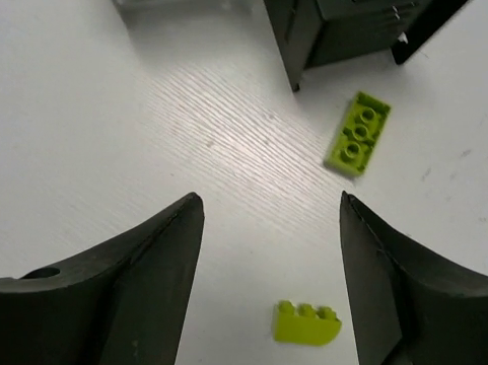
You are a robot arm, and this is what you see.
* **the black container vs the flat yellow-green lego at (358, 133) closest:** black container
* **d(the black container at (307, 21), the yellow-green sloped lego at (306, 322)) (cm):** 20.6
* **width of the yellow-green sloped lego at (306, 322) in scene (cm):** 3.0
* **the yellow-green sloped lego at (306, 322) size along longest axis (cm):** 5.0
